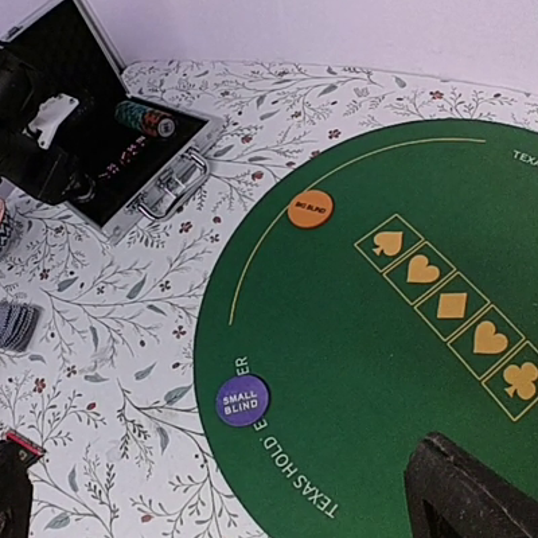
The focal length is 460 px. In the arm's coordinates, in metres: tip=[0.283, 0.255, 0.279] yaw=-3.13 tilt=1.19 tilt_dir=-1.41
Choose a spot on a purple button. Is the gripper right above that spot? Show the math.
Purple button: at (244, 397)
Spot straight below the gripper: (351, 525)
Offset right in the image: about -0.077 m
Offset up in the image: about 0.120 m
Image right, in the arm's axes = (cos(yaw), sin(yaw)) = (cos(-3.13), sin(-3.13)) = (-1.000, -0.012)
Image up, in the arm's axes = (-sin(yaw), cos(yaw)) = (0.012, -1.000)
Move = offset right * image right + offset up * image up = -0.077 * (-1.000, -0.012) + 0.120 * (0.012, -1.000) = (0.078, -0.119) m
Goal = tip + move = (0.283, 0.255) + (0.078, -0.119) = (0.361, 0.136) m
Distance to move = sqrt(0.078^2 + (-0.119)^2) = 0.142 m
Lined up (within 0.02 m)? 0.142 >= 0.02, so no
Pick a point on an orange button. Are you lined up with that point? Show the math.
Orange button: at (310, 210)
Spot straight below the gripper: (351, 525)
Offset right in the image: about 0.009 m (measured in the arm's xy plane; from this camera angle, the point appears left of the landing spot)
Offset up in the image: about 0.308 m
Image right, in the arm's axes = (cos(yaw), sin(yaw)) = (cos(-3.13), sin(-3.13)) = (-1.000, -0.012)
Image up, in the arm's axes = (-sin(yaw), cos(yaw)) = (0.012, -1.000)
Move = offset right * image right + offset up * image up = 0.009 * (-1.000, -0.012) + 0.308 * (0.012, -1.000) = (-0.005, -0.308) m
Goal = tip + move = (0.283, 0.255) + (-0.005, -0.308) = (0.278, -0.053) m
Distance to move = sqrt((-0.005)^2 + (-0.308)^2) = 0.308 m
Lined up (within 0.02 m)? 0.308 >= 0.02, so no
